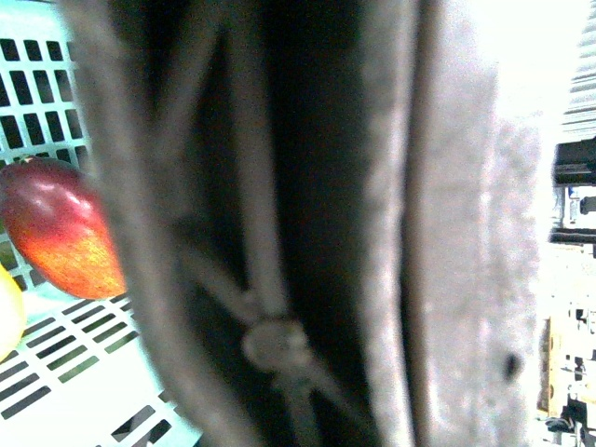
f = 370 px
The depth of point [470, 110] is 7 cm.
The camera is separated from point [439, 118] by 7 cm.
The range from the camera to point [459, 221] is 7 cm.
